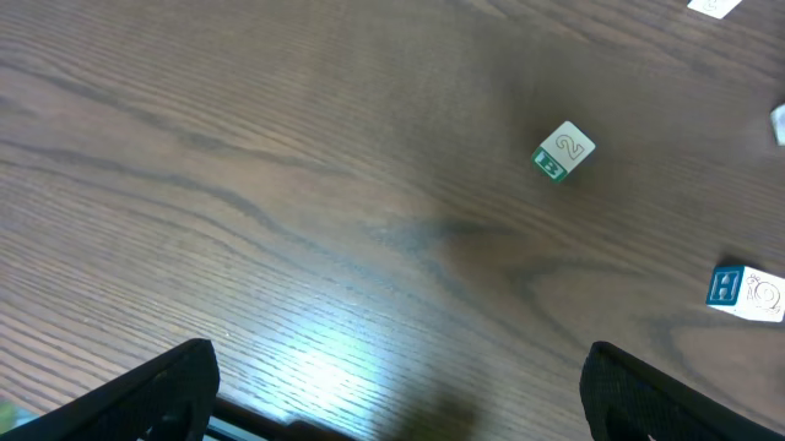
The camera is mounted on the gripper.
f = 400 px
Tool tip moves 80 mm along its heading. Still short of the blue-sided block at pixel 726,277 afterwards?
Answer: yep
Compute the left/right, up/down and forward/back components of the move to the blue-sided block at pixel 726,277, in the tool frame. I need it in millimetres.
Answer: right 243, then down 91, then forward 170
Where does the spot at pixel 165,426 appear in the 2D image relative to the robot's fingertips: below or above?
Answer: below
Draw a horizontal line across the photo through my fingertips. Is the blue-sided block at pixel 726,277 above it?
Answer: yep
